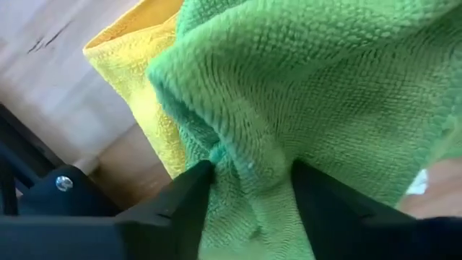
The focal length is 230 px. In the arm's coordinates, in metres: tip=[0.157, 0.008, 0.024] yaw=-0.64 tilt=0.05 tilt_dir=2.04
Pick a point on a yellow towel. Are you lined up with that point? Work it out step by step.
Yellow towel: at (119, 51)
Spot straight below the gripper: (254, 173)
Offset right in the picture ≈ -0.064 m
Offset up in the picture ≈ 0.054 m
Picture right, in the arm's axes = (cos(yaw), sin(yaw)) = (cos(-0.64), sin(-0.64)) = (0.802, -0.597)
Picture up, in the arm's axes = (-sin(yaw), cos(yaw)) = (0.597, 0.802)
Move = offset right × picture right + offset up × picture up = -0.064 × (0.802, -0.597) + 0.054 × (0.597, 0.802) = (-0.019, 0.082) m
Target = tip + move = (0.157, 0.008) + (-0.019, 0.082) = (0.138, 0.090) m
Distance to move = √((-0.019)² + 0.082²) = 0.084 m
Lined up (within 0.02 m)? 0.084 ≥ 0.02, so no
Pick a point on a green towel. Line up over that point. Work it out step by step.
Green towel: at (316, 80)
Spot straight below the gripper: (254, 173)
Offset right in the picture ≈ 0.022 m
Offset up in the picture ≈ 0.043 m
Picture right, in the arm's axes = (cos(yaw), sin(yaw)) = (cos(-0.64), sin(-0.64)) = (0.802, -0.597)
Picture up, in the arm's axes = (-sin(yaw), cos(yaw)) = (0.597, 0.802)
Move = offset right × picture right + offset up × picture up = 0.022 × (0.802, -0.597) + 0.043 × (0.597, 0.802) = (0.043, 0.021) m
Target = tip + move = (0.157, 0.008) + (0.043, 0.021) = (0.200, 0.029) m
Distance to move = √(0.043² + 0.021²) = 0.048 m
Lined up to begin with (within 0.02 m)? 0.048 ≥ 0.02, so no
